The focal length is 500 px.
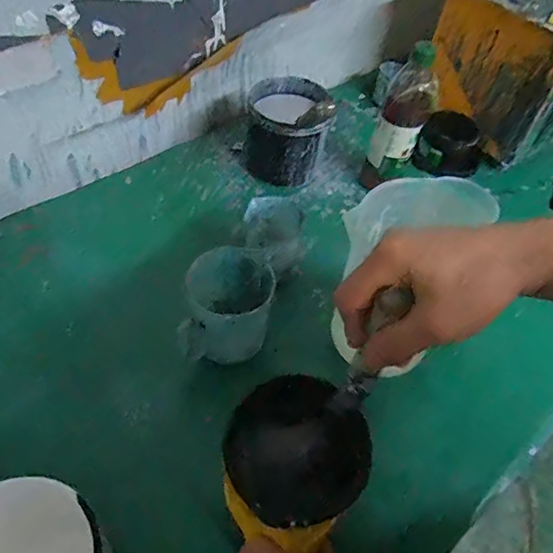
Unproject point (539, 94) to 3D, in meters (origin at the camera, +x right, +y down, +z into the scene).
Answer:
(0.413, -0.286, 0.786)

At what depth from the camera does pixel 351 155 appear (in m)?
0.84

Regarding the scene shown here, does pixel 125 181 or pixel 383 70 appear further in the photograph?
pixel 383 70

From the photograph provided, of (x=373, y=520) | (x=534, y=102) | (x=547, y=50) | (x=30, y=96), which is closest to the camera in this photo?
(x=373, y=520)

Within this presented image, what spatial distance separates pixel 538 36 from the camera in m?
0.73

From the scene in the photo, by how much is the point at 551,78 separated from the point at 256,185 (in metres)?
0.47

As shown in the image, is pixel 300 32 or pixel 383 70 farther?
pixel 383 70

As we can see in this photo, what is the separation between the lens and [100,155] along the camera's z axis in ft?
2.50

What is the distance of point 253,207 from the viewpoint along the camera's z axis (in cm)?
62.8

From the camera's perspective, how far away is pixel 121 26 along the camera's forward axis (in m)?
0.65

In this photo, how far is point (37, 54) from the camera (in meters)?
0.61

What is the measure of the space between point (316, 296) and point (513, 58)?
0.49 m

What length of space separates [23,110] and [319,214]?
0.42m

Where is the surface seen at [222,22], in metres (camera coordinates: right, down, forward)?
(-0.081, -0.380, 0.749)

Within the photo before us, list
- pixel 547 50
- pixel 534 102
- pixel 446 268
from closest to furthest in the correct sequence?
pixel 446 268 < pixel 547 50 < pixel 534 102

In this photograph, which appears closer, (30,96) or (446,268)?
(446,268)

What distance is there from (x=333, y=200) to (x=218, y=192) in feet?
0.58

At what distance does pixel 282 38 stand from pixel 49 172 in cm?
43.6

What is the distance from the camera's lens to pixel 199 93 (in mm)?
812

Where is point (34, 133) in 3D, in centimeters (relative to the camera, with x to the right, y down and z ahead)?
(-32.7, -19.3, 67.4)

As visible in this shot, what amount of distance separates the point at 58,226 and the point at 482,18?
70.4 centimetres

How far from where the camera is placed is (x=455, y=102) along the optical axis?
913mm

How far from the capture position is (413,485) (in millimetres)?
576
